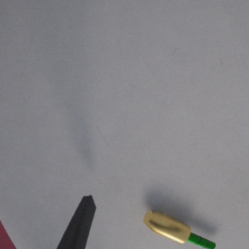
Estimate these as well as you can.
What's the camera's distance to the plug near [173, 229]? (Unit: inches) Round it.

4

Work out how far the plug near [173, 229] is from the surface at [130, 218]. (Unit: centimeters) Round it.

3

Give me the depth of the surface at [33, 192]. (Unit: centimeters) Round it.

12

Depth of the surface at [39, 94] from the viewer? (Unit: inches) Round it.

4

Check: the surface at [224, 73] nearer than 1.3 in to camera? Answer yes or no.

No.

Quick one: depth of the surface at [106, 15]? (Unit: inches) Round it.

3

